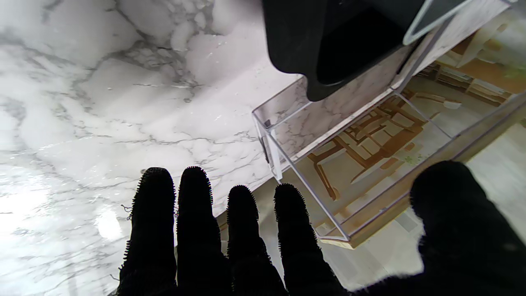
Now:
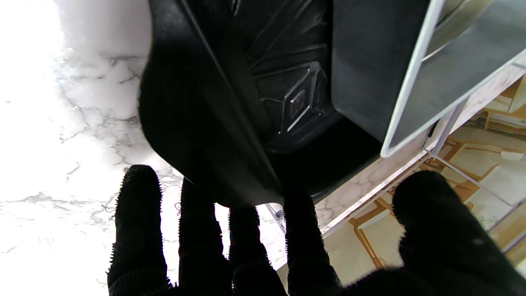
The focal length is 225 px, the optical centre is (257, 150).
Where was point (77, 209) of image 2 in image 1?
[55, 70]
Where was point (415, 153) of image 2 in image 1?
[382, 89]
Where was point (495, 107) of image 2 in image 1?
[447, 62]
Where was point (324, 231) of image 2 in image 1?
[293, 160]
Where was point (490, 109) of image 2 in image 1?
[442, 63]
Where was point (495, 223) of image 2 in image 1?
[428, 159]
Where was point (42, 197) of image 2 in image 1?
[9, 39]
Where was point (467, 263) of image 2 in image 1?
on the gripper
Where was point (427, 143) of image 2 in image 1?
[394, 81]
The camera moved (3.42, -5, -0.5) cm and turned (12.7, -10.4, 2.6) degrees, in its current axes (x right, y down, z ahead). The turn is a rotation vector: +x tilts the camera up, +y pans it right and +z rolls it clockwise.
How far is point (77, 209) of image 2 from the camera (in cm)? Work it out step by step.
Same point in image 1: (55, 70)
Lens distortion: small
Corrected for the turn = (55, 70) rotated by (-12.7, 10.4, -2.6) degrees = (124, 136)
Shift in y = 136 - 209 = -73 px
Pixels from centre = 136 - 150 = -14 px
Depth = (focal length × move down - pixels from centre × move ahead) / shift = (225 × (-5) - (-14) × (-0.5)) / (-73) = (-1125 - 7) / (-73) = -1132 / (-73) = 15.5 cm
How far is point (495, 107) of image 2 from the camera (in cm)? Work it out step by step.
Same point in image 1: (447, 62)
Lens distortion: too large to triangulate
Depth ≈ 84.2 cm
